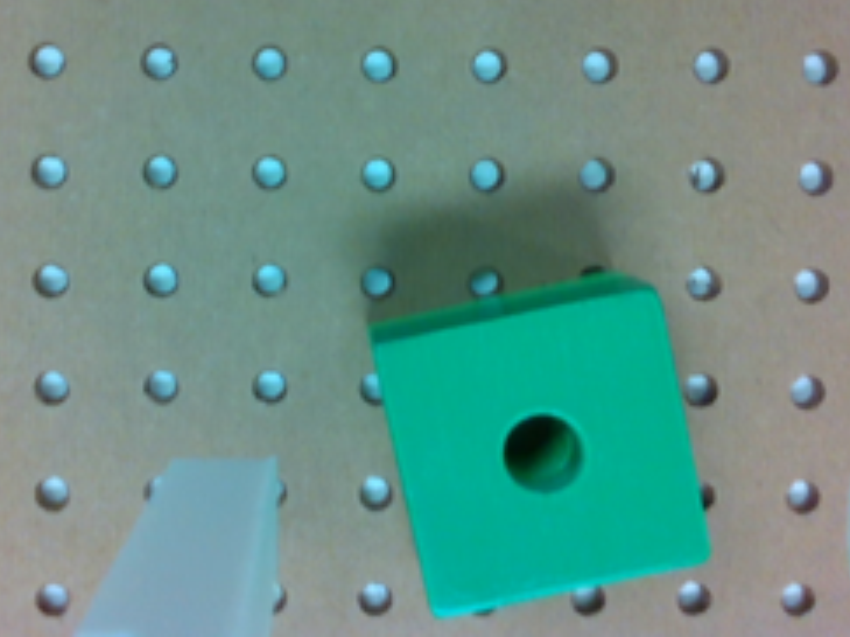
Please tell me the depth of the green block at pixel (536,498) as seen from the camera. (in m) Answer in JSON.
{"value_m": 0.223}
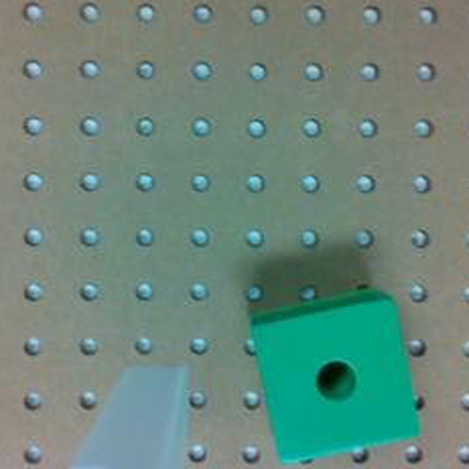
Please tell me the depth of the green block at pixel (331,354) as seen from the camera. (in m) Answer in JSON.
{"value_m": 0.258}
